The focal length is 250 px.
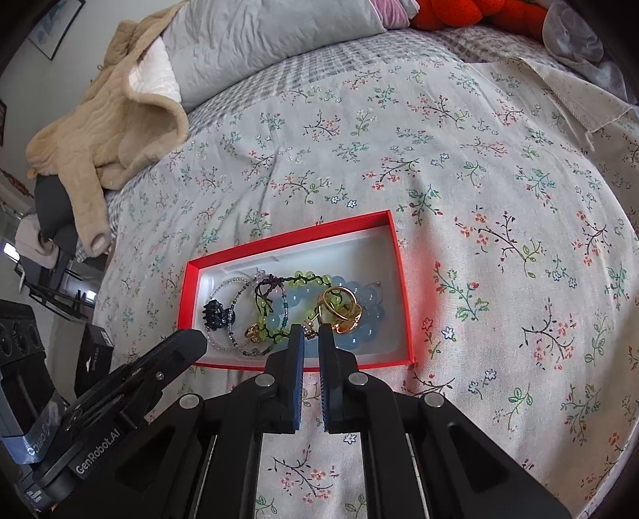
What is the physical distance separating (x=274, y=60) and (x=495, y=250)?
0.674 metres

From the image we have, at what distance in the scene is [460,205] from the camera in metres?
0.180

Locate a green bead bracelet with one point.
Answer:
[303, 277]

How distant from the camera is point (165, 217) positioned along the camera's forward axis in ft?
1.376

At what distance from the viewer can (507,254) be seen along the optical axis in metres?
0.149

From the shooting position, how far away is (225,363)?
0.167 m

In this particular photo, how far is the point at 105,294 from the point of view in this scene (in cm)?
43.1

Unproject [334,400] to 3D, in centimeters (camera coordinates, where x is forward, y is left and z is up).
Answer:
(7.3, -0.7, -4.3)

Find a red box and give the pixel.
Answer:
(403,279)

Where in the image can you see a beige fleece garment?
(107,132)

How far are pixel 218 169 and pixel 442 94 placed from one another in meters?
0.380

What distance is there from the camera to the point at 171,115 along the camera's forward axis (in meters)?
0.408

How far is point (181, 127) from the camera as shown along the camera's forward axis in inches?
16.09

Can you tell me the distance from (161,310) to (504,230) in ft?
1.346

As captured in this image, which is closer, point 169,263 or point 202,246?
point 202,246

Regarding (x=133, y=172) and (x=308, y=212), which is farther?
(x=133, y=172)

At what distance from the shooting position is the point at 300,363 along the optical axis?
9.1 centimetres

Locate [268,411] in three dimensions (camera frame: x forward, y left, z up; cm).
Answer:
(6.8, 1.4, -4.5)

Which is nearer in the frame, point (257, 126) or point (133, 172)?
point (257, 126)

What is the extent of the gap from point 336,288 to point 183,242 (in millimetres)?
286
